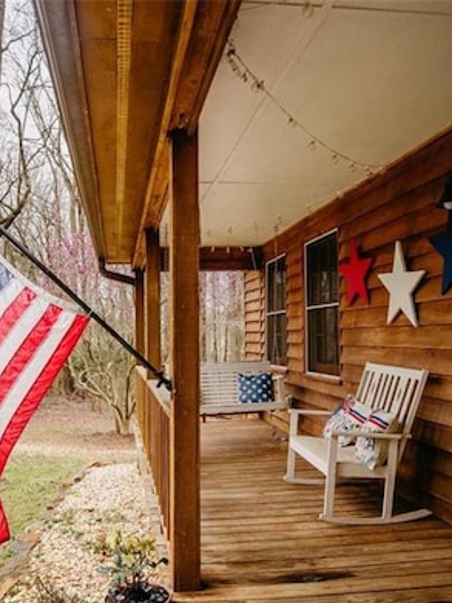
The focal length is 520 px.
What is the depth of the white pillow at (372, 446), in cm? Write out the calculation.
Endpoints: (383, 411), (366, 467)
Real size ≈ 38.6 cm
Size in pixels = √((383 − 366)² + (467 − 411)²) = 59 px
Distance = focal length × real size ÷ size in pixels = 520 × 38.6 ÷ 59 = 340.2 cm
